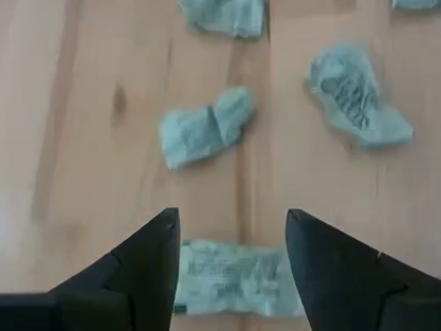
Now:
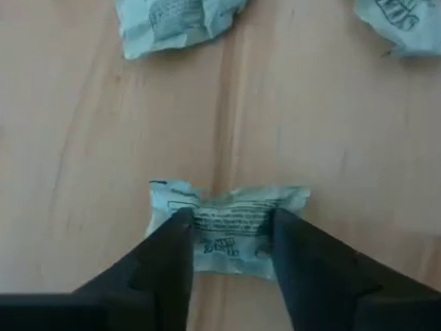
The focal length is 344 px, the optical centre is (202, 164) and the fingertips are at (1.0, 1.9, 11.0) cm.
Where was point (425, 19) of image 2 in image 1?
[374, 120]
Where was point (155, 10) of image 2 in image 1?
[186, 132]
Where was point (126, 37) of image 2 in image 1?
[167, 153]
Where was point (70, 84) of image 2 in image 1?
[129, 188]
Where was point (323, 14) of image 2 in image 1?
[304, 122]
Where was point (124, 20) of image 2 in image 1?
[164, 141]
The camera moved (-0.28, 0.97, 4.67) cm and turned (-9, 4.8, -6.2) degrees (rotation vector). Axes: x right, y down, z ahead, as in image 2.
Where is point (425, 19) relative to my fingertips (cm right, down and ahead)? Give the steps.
In image 1: (374, 120)
Lens distortion: small
Corrected for the turn = (374, 120) rotated by (9, -4.8, 6.2) degrees = (350, 84)
Shift in x = 350 - 425 = -75 px
Pixels from centre = 350 - 202 = 148 px
Depth = (focal length * move right - pixels from centre * move ahead) / shift = (344 * (-0.28) - 148 * 4.67) / (-75) = (-96.32 - 691.16) / (-75) = -787.48 / (-75) = 10.5 cm
Right of the camera = (x - centre x) * depth / focal length = (425 - 202) * 10.5 / 344 = 6.8 cm
Down from the camera = (y - centre y) * depth / focal length = (19 - 164) * 10.5 / 344 = -4.4 cm
Offset = (right, down, depth) - fingertips = (6.8, -4.4, 10.5) - (1.0, 1.9, 11.0) = (5.8, -6.3, -0.5) cm
Between the fingers? no
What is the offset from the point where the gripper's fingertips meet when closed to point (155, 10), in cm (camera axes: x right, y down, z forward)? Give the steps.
In image 1: (186, 132)
Lens distortion: small
Corrected for the turn = (186, 132) rotated by (9, -4.8, 6.2) degrees = (163, 73)
Shift in y = 73 - 10 = 63 px
Pixels from centre = 73 - 164 = -91 px
Depth = (focal length * move down - pixels from centre * move ahead) / shift = (344 * 0.97 - (-91) * 4.67) / 63 = (333.68 - (-424.97)) / 63 = 758.65 / 63 = 12.0 cm
Right of the camera = (x - centre x) * depth / focal length = (155 - 202) * 12.0 / 344 = -1.6 cm
Down from the camera = (y - centre y) * depth / focal length = (10 - 164) * 12.0 / 344 = -5.4 cm
Offset = (right, down, depth) - fingertips = (-1.6, -5.4, 12.0) - (1.0, 1.9, 11.0) = (-2.6, -7.3, 1.0) cm
Between the fingers? no
